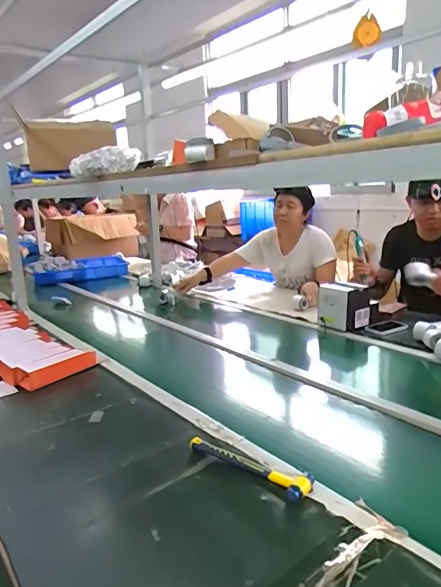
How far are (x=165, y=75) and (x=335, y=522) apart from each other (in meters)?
2.19

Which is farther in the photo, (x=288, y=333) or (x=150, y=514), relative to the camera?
(x=288, y=333)

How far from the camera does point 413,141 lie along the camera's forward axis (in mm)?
517

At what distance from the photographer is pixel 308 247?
2.04m

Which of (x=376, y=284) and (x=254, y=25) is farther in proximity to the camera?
(x=254, y=25)

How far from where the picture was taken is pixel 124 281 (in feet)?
8.54

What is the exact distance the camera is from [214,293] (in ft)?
6.99

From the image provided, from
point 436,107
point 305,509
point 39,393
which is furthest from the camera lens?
point 39,393

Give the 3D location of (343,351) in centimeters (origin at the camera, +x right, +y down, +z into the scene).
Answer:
(41.3, 19.4, 148.1)

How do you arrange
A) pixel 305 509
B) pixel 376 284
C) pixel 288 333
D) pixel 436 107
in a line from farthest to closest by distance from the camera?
pixel 288 333 → pixel 376 284 → pixel 305 509 → pixel 436 107

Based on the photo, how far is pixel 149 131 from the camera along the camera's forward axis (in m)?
2.17

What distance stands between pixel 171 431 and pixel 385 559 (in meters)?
0.47

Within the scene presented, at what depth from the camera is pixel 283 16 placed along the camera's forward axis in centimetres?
207.2

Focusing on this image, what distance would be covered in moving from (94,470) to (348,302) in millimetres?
950

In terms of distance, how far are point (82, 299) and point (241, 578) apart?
2214 mm

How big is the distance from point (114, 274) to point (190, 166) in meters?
1.83

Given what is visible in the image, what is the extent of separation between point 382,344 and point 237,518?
0.89 metres

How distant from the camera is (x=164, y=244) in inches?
106.12

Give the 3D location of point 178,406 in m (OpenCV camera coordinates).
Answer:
(-0.099, 0.266, 1.031)

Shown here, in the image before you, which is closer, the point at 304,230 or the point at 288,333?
the point at 304,230

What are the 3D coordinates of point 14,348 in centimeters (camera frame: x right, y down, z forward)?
(-64.2, 17.3, 137.1)

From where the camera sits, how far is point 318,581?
1.804 ft

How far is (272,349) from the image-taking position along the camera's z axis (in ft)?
7.59
